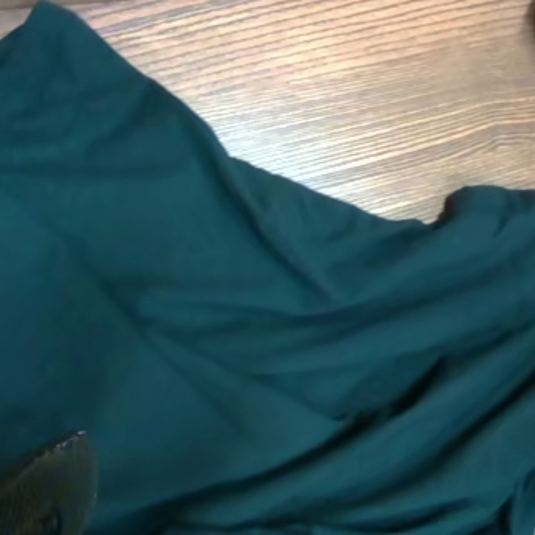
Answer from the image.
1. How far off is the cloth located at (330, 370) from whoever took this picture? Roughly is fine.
approximately 36 cm
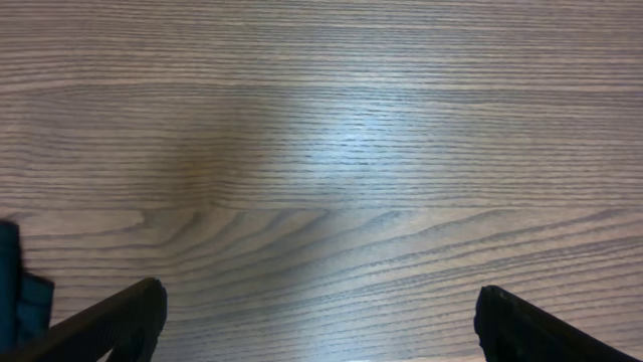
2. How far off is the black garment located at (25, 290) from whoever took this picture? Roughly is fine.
approximately 22 cm
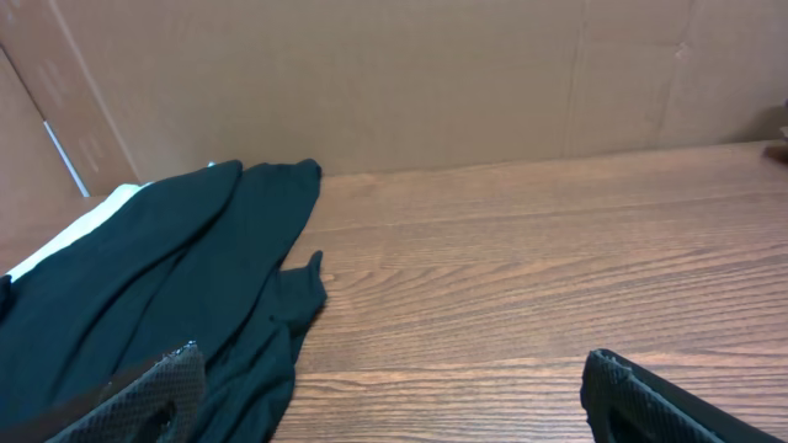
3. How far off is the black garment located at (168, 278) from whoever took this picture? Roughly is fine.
approximately 37 cm
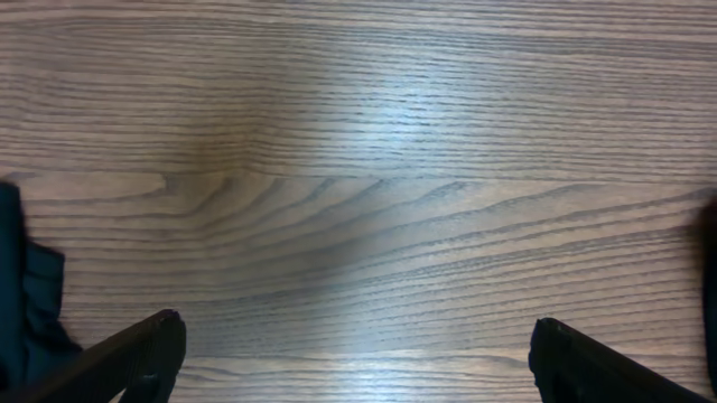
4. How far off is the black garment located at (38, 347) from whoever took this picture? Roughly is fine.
approximately 22 cm
